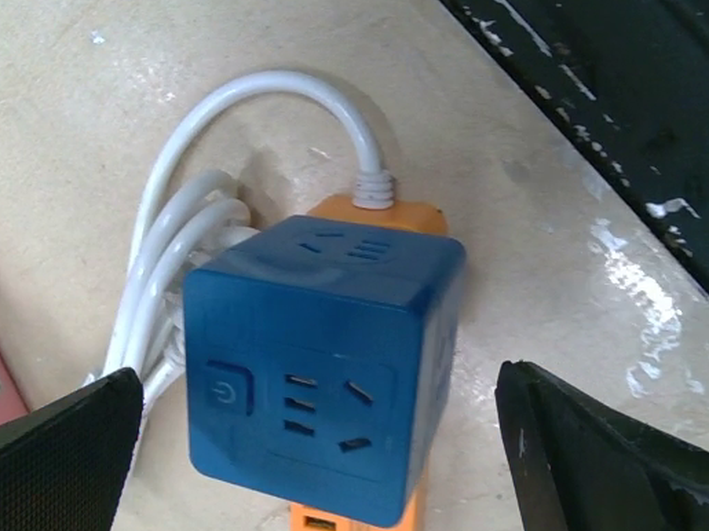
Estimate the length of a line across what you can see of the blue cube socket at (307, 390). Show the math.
True span: about 7.7 cm
Endpoints: (291, 500), (334, 221)
Span in pixels = sqrt((334 - 291)^2 + (500 - 221)^2) = 282 px
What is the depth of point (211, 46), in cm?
21.1
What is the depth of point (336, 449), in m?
0.140
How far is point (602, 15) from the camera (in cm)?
17.3
